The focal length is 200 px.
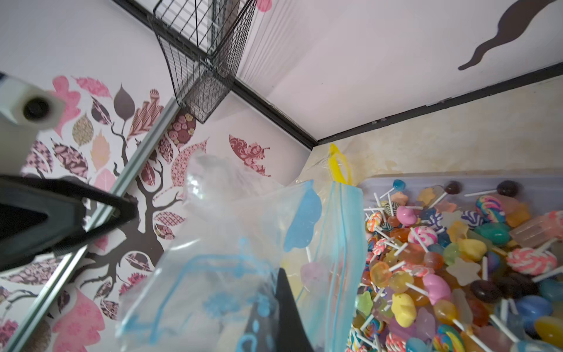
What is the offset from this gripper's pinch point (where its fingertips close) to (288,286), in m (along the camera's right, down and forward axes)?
(0.005, -0.007, -0.015)

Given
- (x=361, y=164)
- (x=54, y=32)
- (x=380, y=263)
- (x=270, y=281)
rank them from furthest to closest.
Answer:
1. (x=54, y=32)
2. (x=361, y=164)
3. (x=380, y=263)
4. (x=270, y=281)

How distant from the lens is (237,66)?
0.579 m

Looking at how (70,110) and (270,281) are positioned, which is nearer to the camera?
(270,281)

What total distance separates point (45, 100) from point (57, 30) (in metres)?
0.588

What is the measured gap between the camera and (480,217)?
205 millimetres

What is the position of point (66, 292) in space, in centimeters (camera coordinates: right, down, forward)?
(-54.4, 29.7, 51.3)

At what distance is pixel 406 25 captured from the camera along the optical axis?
0.960 feet

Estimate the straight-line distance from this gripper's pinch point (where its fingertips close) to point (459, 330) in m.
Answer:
0.163

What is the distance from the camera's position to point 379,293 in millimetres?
217

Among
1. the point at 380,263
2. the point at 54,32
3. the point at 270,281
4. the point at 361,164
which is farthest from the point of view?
the point at 54,32

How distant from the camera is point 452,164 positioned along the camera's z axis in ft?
0.866

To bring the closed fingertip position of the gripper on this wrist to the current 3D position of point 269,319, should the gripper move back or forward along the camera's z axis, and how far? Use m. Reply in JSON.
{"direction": "back", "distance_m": 0.030}

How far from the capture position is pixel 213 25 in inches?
18.52

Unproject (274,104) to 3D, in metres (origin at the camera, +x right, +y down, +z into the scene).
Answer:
(-0.004, -0.217, 0.691)

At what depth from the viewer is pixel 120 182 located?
1.772ft

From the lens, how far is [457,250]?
0.187 metres

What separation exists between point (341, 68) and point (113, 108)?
61.3cm

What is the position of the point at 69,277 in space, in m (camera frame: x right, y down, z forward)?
(-0.529, 0.258, 0.506)

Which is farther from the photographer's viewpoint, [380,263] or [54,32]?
[54,32]

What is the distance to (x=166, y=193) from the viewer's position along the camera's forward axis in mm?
598

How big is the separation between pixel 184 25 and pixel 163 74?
154 millimetres

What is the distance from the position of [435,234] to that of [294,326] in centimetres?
23.3

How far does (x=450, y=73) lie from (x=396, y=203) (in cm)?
20.8

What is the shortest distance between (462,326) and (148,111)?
724 mm

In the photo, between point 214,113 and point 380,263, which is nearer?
point 380,263

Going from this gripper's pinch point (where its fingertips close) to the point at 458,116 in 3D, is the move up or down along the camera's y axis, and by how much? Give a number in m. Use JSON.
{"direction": "up", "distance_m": 0.125}
